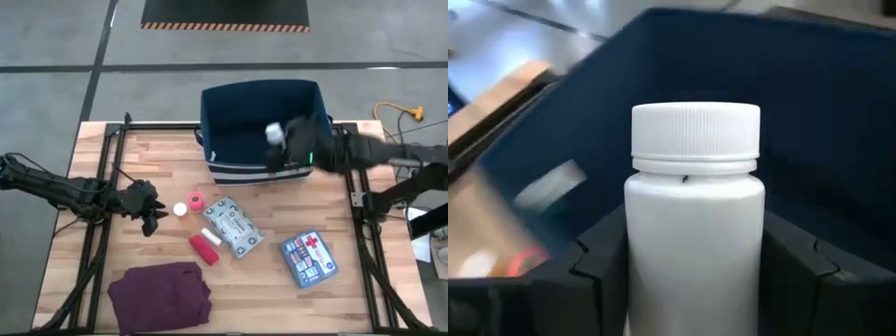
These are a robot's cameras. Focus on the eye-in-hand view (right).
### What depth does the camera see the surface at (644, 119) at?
3.0 inches

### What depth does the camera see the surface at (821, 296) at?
2.4 inches

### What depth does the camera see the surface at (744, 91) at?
13.7 inches

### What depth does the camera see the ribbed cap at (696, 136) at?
2.8 inches

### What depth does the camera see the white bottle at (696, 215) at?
2.8 inches

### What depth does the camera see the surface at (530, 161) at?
10.5 inches

